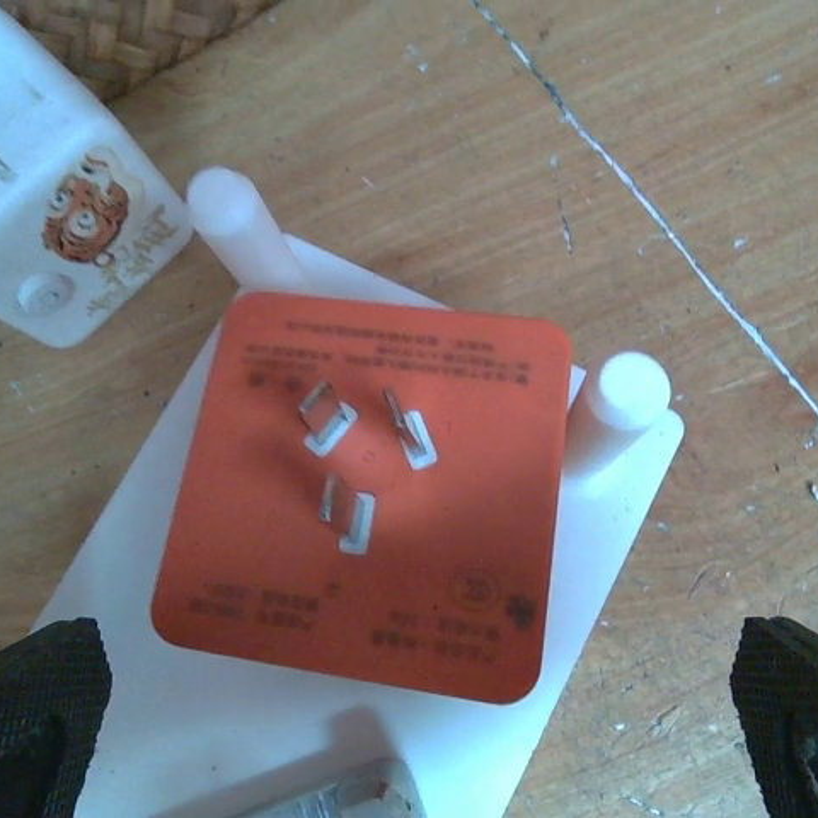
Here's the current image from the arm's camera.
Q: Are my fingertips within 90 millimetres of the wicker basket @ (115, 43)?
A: No
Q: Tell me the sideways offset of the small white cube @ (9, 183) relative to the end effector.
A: Left 92 millimetres
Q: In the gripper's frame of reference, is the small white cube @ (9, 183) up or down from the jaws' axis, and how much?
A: Up 55 millimetres
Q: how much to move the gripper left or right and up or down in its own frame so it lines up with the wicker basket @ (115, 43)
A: Left 91 millimetres, up 87 millimetres
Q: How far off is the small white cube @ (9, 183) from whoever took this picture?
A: 147 millimetres
